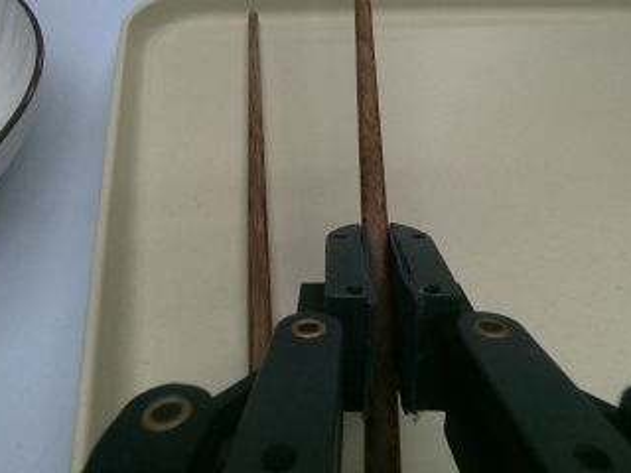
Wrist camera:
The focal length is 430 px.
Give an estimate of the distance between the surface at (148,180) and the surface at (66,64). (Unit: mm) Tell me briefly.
About 82 millimetres apart.
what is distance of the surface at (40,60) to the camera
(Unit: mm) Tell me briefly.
The surface at (40,60) sits about 131 millimetres away.
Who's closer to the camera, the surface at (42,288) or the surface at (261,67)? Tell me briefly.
the surface at (42,288)
